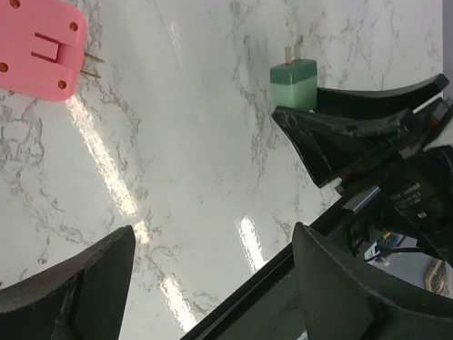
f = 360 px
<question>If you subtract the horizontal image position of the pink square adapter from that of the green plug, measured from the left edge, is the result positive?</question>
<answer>yes</answer>
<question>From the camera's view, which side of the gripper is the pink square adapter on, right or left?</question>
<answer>left</answer>
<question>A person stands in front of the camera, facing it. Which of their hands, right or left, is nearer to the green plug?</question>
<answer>left</answer>
